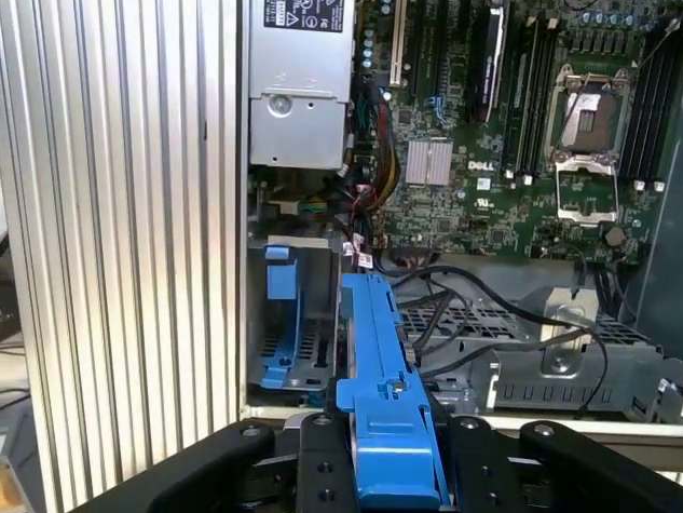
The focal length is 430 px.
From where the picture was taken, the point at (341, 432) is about 106 millimeters away.
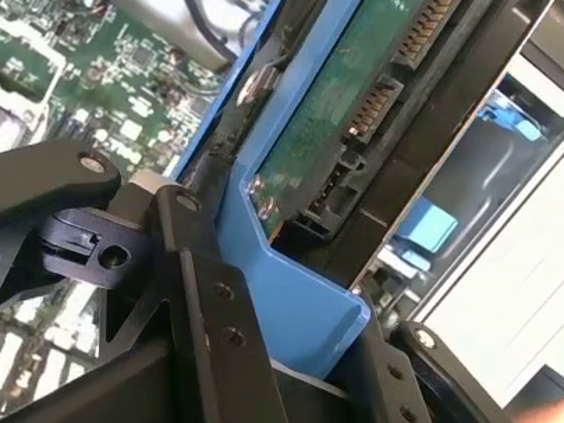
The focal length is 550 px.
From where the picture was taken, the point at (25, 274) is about 99 millimeters away.
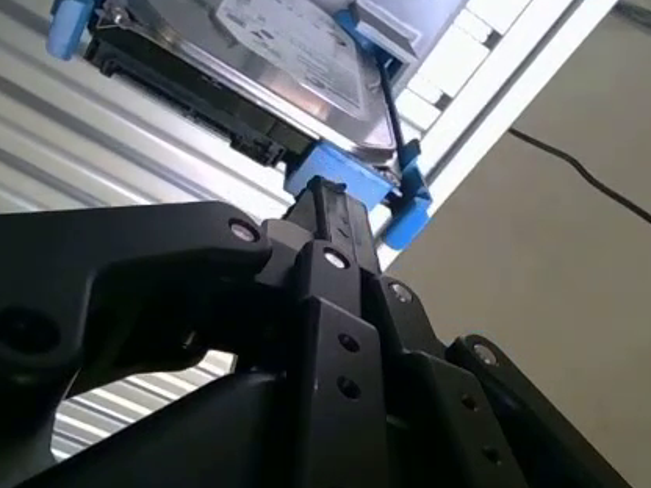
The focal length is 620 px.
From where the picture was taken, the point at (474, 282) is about 1451 millimeters away.
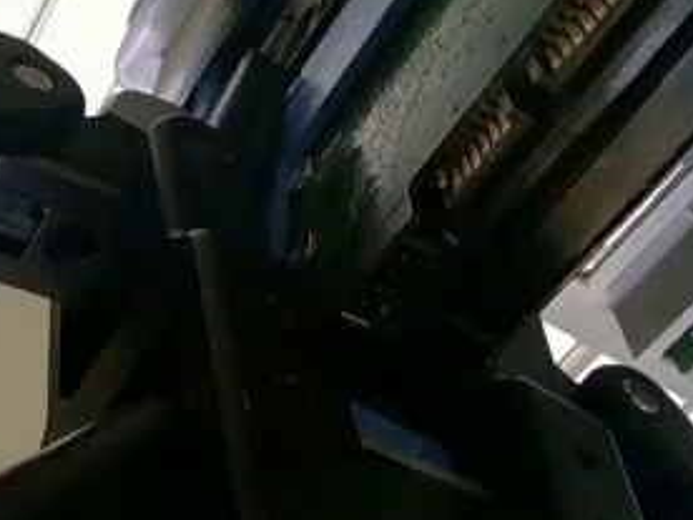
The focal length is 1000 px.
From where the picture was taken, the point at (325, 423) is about 85 millimeters away.
